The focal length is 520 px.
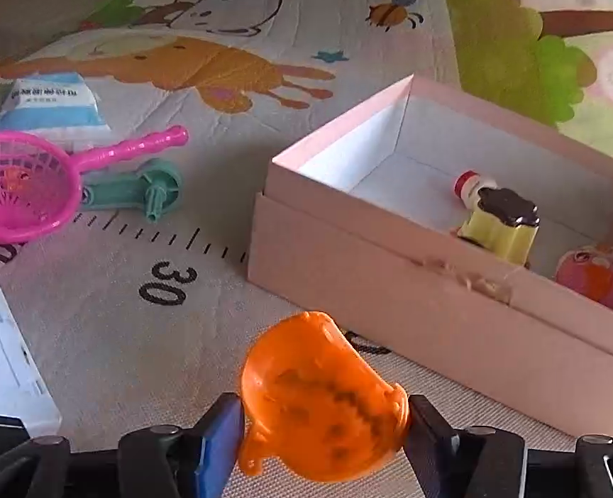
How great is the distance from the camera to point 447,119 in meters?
0.372

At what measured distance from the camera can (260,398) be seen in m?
0.127

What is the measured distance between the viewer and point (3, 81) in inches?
17.27

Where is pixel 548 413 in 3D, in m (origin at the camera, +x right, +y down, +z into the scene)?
(0.109, 0.073, 0.213)

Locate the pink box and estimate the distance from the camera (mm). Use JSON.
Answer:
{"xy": [456, 325], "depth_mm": 217}

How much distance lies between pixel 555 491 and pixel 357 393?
0.174 ft

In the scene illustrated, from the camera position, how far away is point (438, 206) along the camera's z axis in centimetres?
35.3

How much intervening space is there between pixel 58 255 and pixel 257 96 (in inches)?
10.23

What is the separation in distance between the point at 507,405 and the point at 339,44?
53.5 cm

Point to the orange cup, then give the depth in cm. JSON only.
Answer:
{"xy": [321, 403], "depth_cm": 12.3}

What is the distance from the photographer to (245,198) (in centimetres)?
32.8

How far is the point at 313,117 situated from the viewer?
1.462ft

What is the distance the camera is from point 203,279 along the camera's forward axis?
264 millimetres

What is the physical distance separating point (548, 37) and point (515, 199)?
0.333 meters

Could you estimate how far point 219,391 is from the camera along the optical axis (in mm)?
211

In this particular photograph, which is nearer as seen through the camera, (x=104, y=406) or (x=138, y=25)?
(x=104, y=406)

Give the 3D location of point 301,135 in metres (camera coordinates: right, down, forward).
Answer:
(-0.004, -0.090, 0.413)

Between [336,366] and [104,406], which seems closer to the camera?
[336,366]

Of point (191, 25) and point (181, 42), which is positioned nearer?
point (181, 42)
